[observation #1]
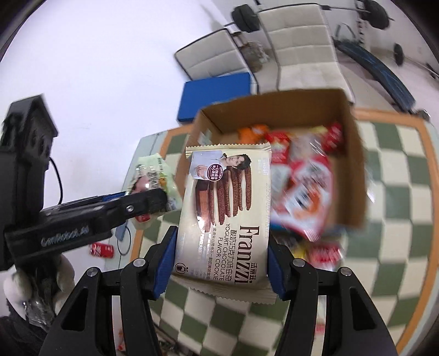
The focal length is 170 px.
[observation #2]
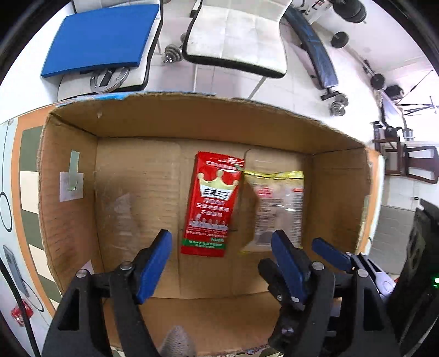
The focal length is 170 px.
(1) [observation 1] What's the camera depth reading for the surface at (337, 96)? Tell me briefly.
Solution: Estimated at 22.6 centimetres.
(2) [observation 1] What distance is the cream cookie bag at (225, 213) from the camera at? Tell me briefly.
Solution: Roughly 12.0 centimetres from the viewpoint.
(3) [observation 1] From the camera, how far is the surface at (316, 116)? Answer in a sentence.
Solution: It's roughly 29.7 centimetres from the lens.
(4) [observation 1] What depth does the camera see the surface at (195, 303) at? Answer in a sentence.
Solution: The depth is 34.2 centimetres.
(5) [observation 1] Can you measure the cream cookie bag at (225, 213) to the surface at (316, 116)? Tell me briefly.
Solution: approx 31.4 centimetres
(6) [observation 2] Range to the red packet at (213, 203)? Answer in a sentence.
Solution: I'd say 20.4 centimetres.
